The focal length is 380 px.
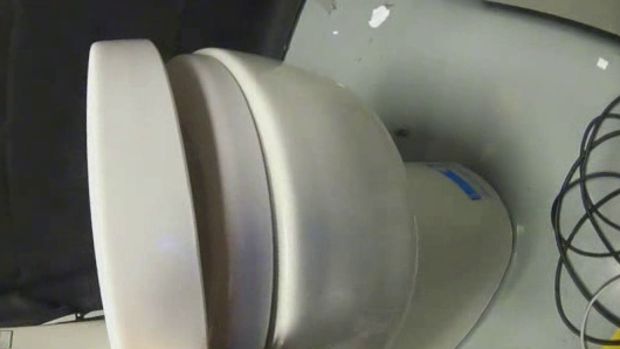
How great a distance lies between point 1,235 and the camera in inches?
36.23

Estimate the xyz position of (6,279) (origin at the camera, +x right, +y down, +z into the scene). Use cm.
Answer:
(-111.5, 43.0, 101.2)

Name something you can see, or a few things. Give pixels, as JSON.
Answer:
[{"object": "grey floor", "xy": [476, 77]}, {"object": "rounded bowl", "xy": [342, 230]}, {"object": "seat", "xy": [231, 218]}]

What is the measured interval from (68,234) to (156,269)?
1300 millimetres

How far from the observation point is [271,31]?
1197mm

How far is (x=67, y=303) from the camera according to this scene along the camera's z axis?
1.276 m

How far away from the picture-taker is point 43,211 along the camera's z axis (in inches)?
39.36

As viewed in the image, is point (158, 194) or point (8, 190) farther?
point (8, 190)

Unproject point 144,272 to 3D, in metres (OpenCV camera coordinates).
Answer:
(-0.050, 0.034, 0.104)

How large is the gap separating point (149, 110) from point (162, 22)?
100.4 centimetres

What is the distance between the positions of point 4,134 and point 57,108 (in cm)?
18.1

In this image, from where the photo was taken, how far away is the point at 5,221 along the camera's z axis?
90.9 centimetres

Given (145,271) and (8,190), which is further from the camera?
(8,190)

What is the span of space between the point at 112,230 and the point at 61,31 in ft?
3.210

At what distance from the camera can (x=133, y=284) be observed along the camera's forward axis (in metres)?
0.102

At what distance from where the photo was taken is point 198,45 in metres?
1.065

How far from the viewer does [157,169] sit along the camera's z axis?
0.117 metres
